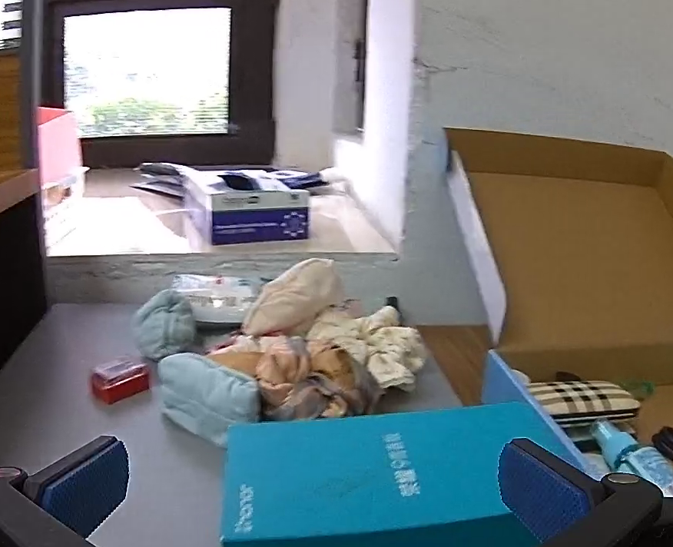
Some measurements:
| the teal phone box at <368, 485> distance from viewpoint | 9.8 inches |
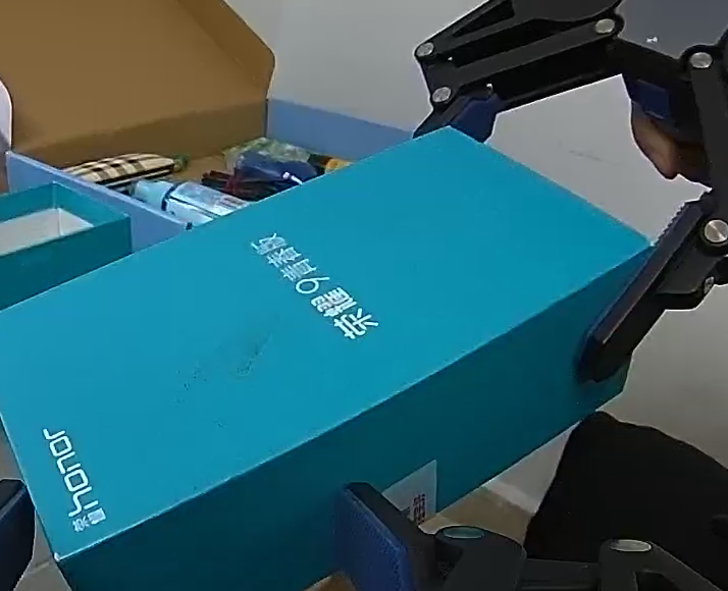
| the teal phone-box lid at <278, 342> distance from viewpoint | 6.6 inches |
